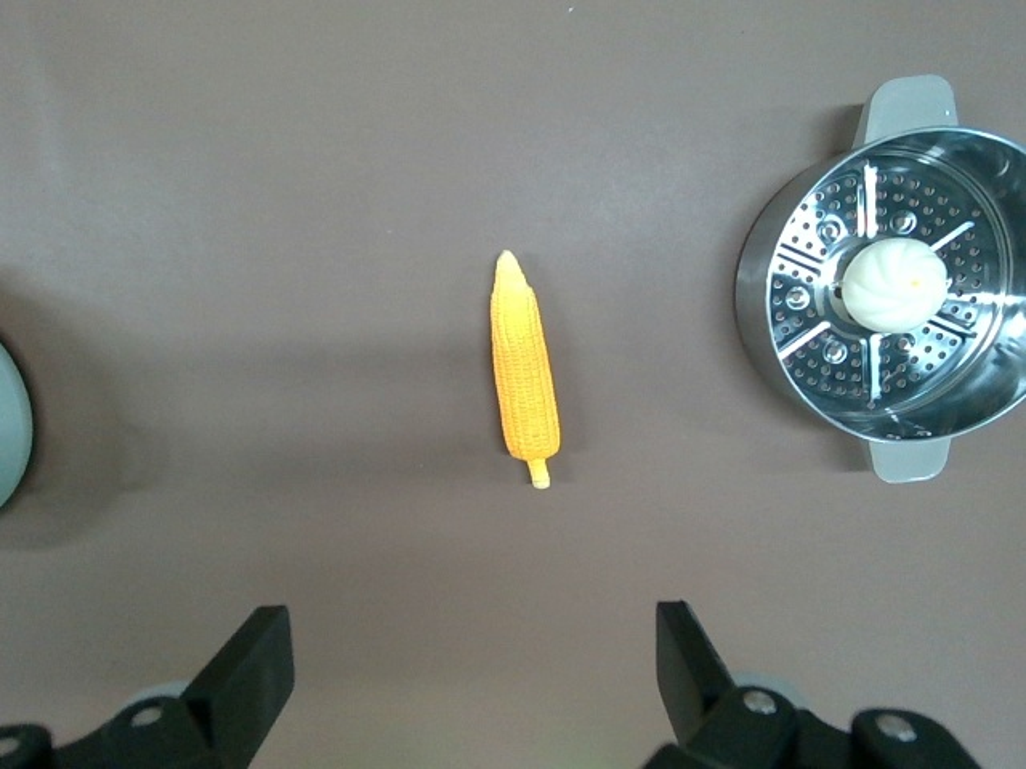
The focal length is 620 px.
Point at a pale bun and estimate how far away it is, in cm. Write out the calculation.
Position in the image: (896, 284)
Endpoints: (860, 251), (928, 319)
Apparent span = √((928 − 860)² + (319 − 251)²) = 96 px
Real span ≈ 7.8 cm
Distance from the camera = focal length × real span ÷ apparent span = 620 × 7.8 ÷ 96 = 50.4 cm
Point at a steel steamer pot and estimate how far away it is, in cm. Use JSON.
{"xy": [768, 295], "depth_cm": 47.4}
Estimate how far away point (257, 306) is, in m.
0.564
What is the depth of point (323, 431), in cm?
58.4
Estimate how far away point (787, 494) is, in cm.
57.6
